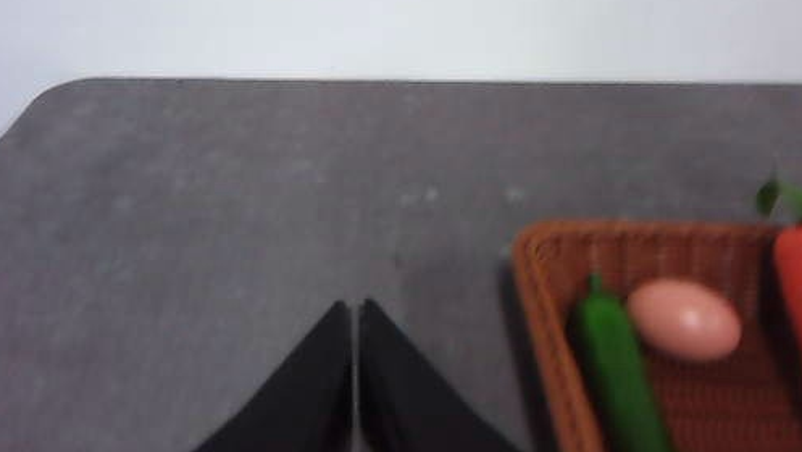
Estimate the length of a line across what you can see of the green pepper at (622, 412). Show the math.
Real span ≈ 3.1 cm
Edges: (600, 422), (657, 398)
Apparent span = √((657 − 600)² + (422 − 398)²) = 62 px
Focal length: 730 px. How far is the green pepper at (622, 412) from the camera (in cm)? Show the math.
Depth = focal length × real span ÷ apparent span = 730 × 3.1 ÷ 62 = 36.5 cm
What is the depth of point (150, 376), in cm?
43.6
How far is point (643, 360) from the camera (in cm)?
43.0
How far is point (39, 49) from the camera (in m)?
0.769
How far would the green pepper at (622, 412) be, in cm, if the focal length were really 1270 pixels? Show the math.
Depth = focal length × real span ÷ apparent span = 1270 × 3.1 ÷ 62 = 63.5 cm
